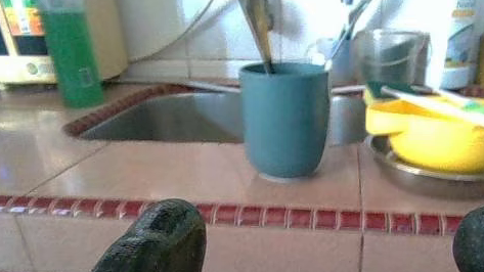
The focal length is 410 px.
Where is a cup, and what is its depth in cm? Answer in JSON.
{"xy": [284, 103], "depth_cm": 32.7}
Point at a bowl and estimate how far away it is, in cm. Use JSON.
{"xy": [435, 141], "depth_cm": 32.0}
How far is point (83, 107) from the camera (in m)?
0.616
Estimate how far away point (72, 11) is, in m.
0.569
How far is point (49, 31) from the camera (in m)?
0.568
